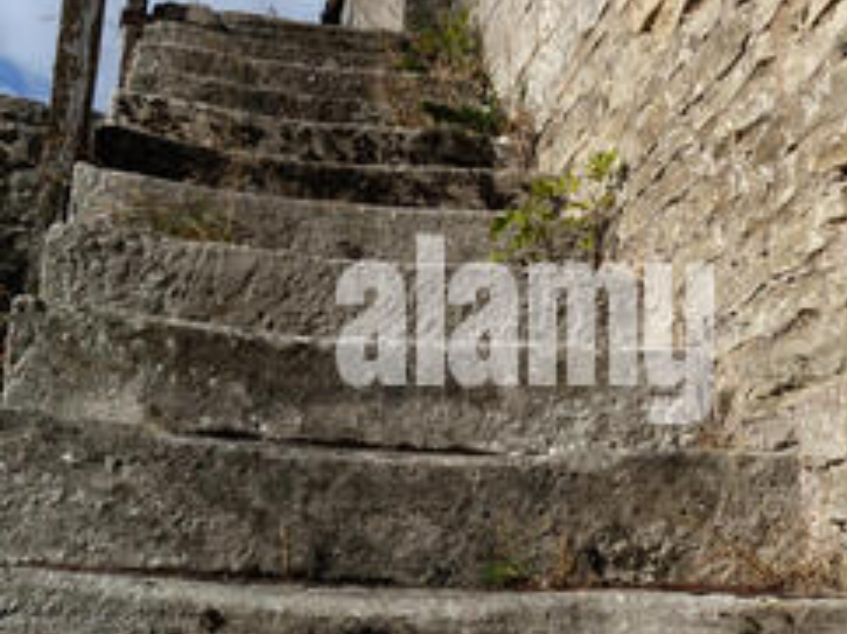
<question>distance from camera to the worn stair tread at (194,278) (feet)? Leave out the unit.</question>
<answer>9.1</answer>
<question>Say how far the weathered wooden post at (82,12) is from the worn stair tread at (194,278). (Unit: feet) Leave out the unit.</question>
<answer>2.5</answer>
